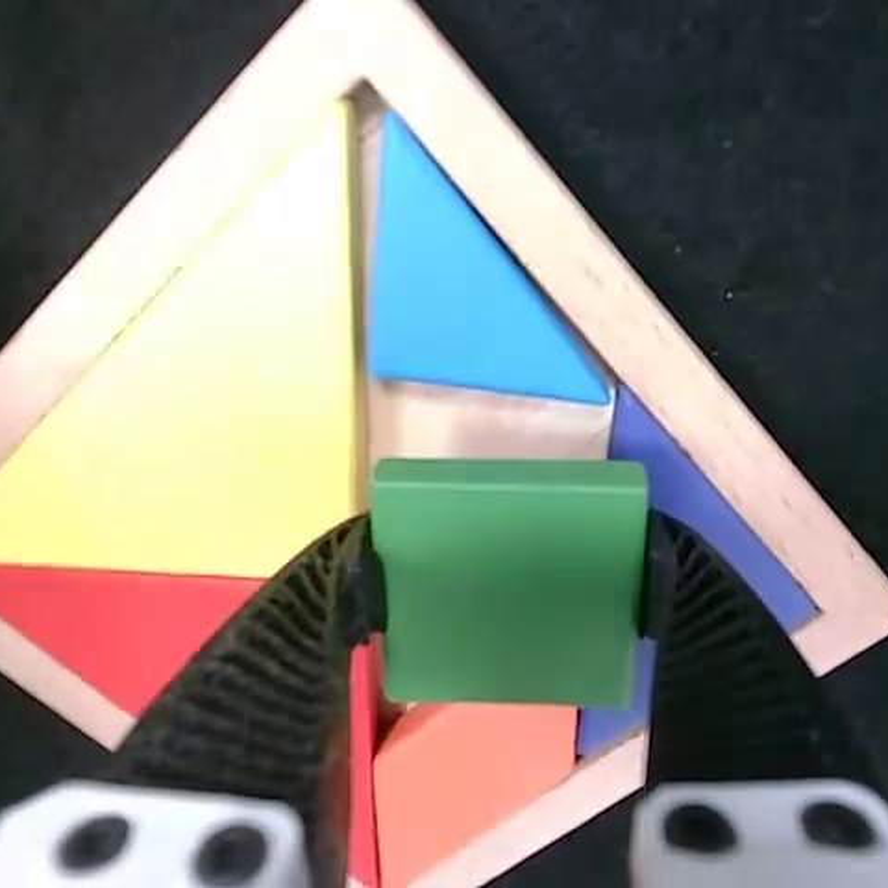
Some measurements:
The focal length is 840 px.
Q1. Let's figure out how wide the green square is. In centimetres, please. Reply in plain English.
A1. Just about 3.7 centimeters.

Q2. Give the depth of the green square relative to the camera. In centimetres, please. Reply in plain English.
A2. That's 11.7 centimeters.

Q3. I want to know how far the blue triangle near [461, 278] is from the green square near [509, 579]. In centimetres, please. Reply in plain English.
A3. roughly 4.2 centimeters

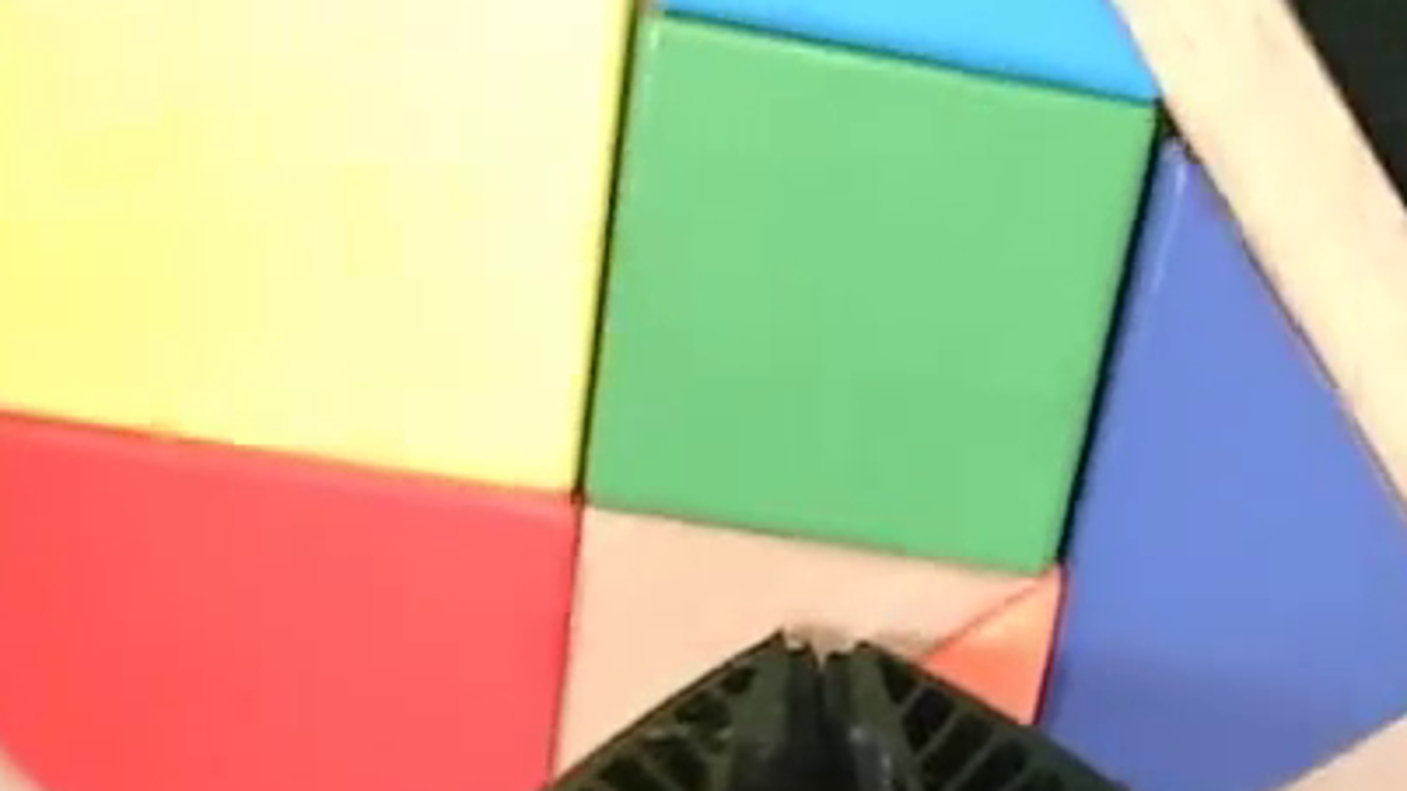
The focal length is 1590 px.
Q4. Give the depth of the large red triangle near [194, 677] relative to the camera. In centimetres, please. Reply in plain English.
A4. That's 12.6 centimeters.

Q5. I want to know how far the green square near [859, 288] is from the large red triangle near [194, 677]. In centimetres, please. Reply in plain English.
A5. roughly 6.1 centimeters

